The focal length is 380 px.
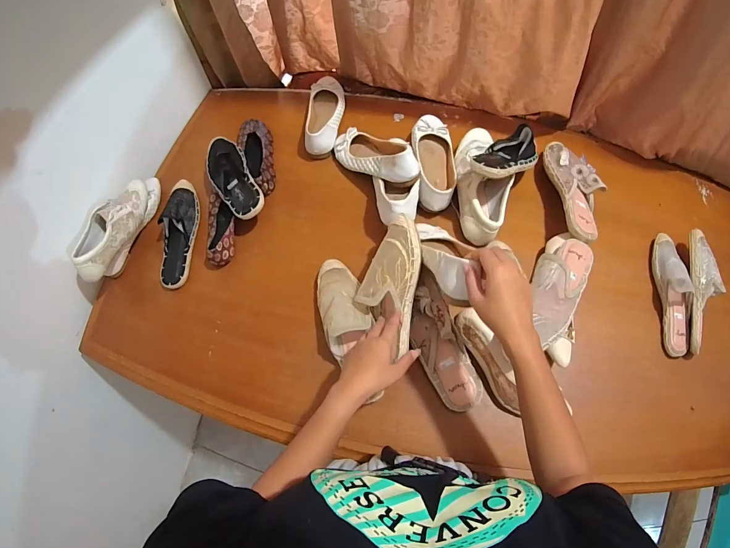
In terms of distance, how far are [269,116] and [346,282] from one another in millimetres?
519

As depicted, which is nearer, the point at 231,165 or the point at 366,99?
the point at 231,165

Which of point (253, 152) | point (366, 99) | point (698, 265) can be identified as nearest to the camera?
point (698, 265)

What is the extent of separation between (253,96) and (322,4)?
13.44 inches

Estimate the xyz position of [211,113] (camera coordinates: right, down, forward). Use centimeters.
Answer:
(-41.1, -42.4, 88.8)

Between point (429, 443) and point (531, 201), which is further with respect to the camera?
point (531, 201)

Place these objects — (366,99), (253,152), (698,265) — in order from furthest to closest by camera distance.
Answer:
1. (366,99)
2. (253,152)
3. (698,265)

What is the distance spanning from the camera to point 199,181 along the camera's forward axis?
78.0 cm

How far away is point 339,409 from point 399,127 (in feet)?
2.01

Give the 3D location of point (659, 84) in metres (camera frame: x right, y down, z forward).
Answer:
(0.621, -0.396, 0.543)

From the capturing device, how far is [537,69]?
0.59 m

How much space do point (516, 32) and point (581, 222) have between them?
1.168 ft

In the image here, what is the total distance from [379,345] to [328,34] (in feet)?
2.37

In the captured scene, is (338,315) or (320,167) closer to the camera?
(338,315)

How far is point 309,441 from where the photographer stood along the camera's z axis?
1.317 ft

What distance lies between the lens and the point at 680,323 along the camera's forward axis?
533mm

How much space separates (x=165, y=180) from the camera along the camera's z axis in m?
0.79

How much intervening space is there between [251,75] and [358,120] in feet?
1.17

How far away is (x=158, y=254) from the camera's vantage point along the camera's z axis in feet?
2.35

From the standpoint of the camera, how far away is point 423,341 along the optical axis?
1.906ft

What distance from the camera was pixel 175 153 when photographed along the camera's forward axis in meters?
0.83

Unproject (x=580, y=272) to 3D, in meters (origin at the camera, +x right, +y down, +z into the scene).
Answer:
(0.343, -0.001, 0.537)

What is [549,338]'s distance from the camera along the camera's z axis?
1.603ft
